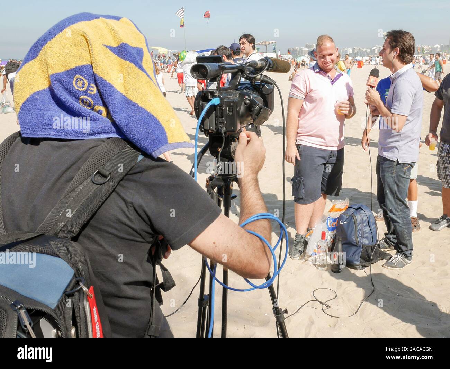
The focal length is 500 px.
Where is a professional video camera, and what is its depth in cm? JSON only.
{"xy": [234, 100], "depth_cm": 155.6}
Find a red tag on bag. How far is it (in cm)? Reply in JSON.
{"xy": [95, 316], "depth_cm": 117.9}
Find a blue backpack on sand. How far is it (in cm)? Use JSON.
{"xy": [359, 236], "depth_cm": 307.7}
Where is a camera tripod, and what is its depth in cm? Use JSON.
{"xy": [205, 319], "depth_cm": 186.1}
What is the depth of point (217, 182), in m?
1.679
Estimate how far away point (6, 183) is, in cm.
124.2
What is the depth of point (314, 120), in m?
3.132
